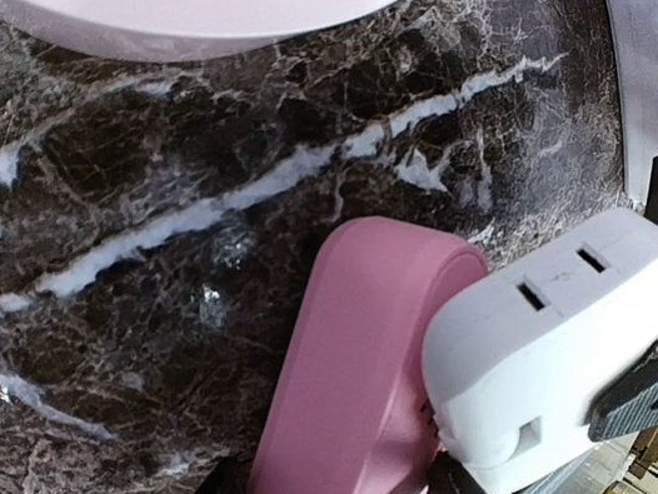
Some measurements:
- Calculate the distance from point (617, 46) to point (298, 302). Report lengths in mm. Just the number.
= 176
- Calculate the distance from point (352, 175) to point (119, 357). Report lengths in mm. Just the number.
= 66
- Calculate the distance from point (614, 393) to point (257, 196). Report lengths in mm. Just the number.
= 84
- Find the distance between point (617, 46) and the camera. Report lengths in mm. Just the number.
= 147
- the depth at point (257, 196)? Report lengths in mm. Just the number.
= 87
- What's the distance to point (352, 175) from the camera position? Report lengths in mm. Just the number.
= 98
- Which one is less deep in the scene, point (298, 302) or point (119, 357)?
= point (119, 357)
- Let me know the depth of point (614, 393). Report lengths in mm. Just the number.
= 69
